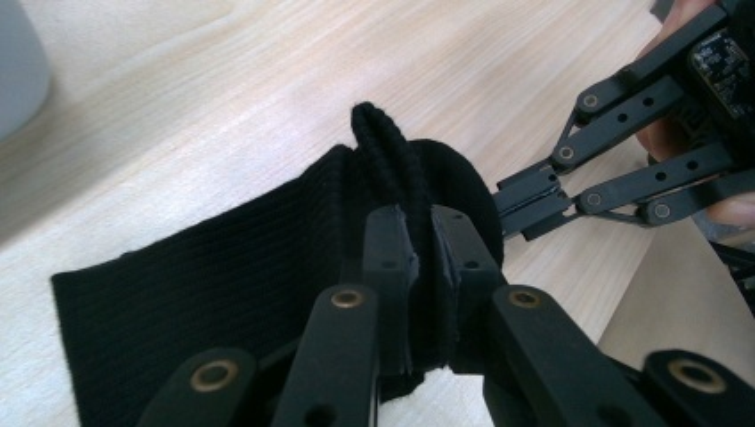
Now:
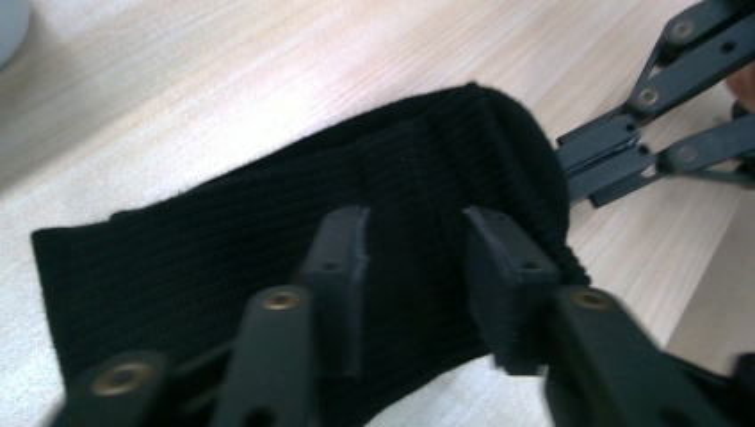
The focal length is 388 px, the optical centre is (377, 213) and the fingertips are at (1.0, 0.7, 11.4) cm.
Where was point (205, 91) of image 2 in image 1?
[198, 142]
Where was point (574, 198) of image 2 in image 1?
[508, 233]
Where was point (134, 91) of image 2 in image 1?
[136, 143]
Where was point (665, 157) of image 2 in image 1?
[578, 201]
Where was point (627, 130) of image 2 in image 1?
[550, 180]
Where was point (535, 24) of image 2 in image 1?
[483, 80]
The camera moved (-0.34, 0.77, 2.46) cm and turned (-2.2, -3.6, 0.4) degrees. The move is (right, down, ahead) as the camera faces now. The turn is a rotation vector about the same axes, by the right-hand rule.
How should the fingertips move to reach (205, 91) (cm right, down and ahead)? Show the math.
Same point in image 1: (198, 142)
Lens distortion: small
Corrected for the turn = (198, 142) rotated by (2.2, 3.6, -0.4) degrees = (225, 130)
Shift in y = 130 - 91 = 39 px
Pixels from centre = 130 - 213 = -83 px
Depth = (focal length * move down - pixels from centre * move ahead) / shift = (388 * 0.77 - (-83) * 2.46) / 39 = (298.76 - (-204.18)) / 39 = 502.94 / 39 = 12.9 cm
Right of the camera = (x - centre x) * depth / focal length = (205 - 377) * 12.9 / 388 = -5.7 cm
Down from the camera = (y - centre y) * depth / focal length = (91 - 213) * 12.9 / 388 = -4.1 cm
Offset = (right, down, depth) - fingertips = (-5.7, -4.1, 12.9) - (1.0, 0.7, 11.4) = (-6.7, -4.8, 1.5) cm
Between the fingers? no
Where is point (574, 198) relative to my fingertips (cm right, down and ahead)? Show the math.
Same point in image 1: (508, 233)
Lens distortion: small
Corrected for the turn = (508, 233) rotated by (2.2, 3.6, -0.4) degrees = (536, 217)
Shift in x = 536 - 574 = -38 px
Pixels from centre = 536 - 377 = 159 px
Depth = (focal length * move right - pixels from centre * move ahead) / shift = (388 * (-0.34) - 159 * 2.46) / (-38) = (-131.92 - 391.14) / (-38) = -523.06 / (-38) = 13.8 cm
Right of the camera = (x - centre x) * depth / focal length = (574 - 377) * 13.8 / 388 = 7.0 cm
Down from the camera = (y - centre y) * depth / focal length = (198 - 213) * 13.8 / 388 = -0.5 cm
Offset = (right, down, depth) - fingertips = (7.0, -0.5, 13.8) - (1.0, 0.7, 11.4) = (6.0, -1.2, 2.4) cm
Between the fingers? no
